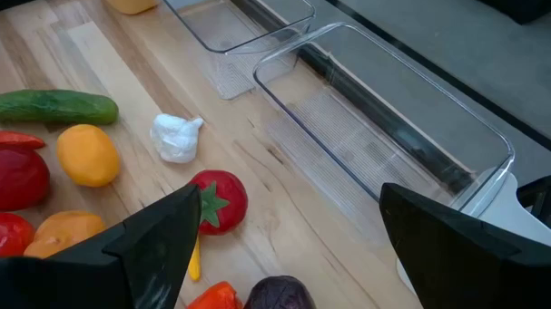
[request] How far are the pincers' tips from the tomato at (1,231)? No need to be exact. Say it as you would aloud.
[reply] twenty-nine centimetres
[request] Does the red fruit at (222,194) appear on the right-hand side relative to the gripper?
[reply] no
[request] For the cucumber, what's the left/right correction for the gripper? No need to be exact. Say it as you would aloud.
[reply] twenty-five centimetres left
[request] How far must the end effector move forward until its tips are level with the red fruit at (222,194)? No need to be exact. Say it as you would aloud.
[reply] fifteen centimetres
